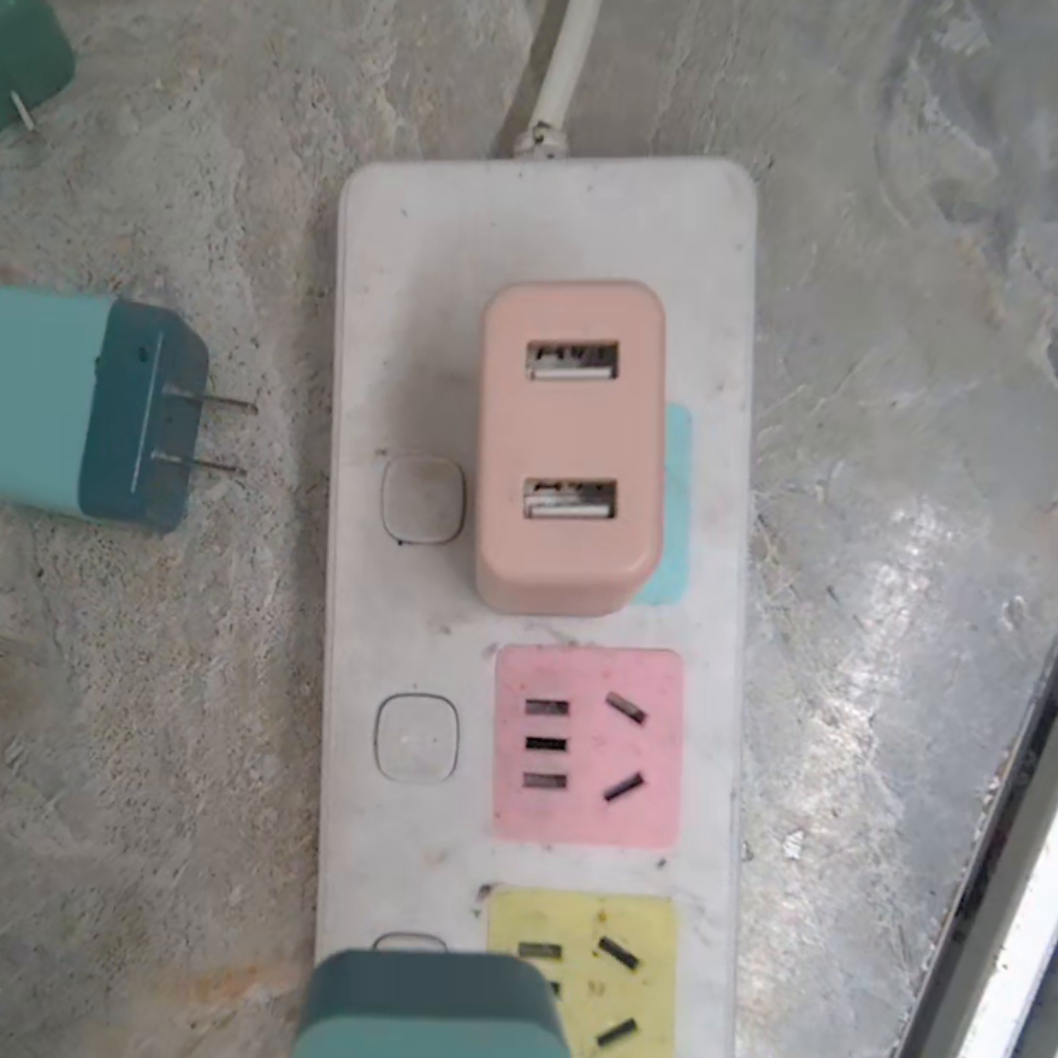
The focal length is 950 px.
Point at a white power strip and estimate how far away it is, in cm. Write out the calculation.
Pixel: (451, 232)
Endpoints: (325, 740), (738, 753)
Apparent span = sqrt((738 - 325)^2 + (753 - 740)^2) = 413 px
True span ≈ 7.6 cm
Depth = focal length * true span / apparent span = 950 * 7.6 / 413 = 17.5 cm
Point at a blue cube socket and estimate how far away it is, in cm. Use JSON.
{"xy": [82, 374], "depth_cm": 18.9}
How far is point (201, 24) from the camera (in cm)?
21.6
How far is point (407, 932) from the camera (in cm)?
17.7
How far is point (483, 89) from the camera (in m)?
0.209
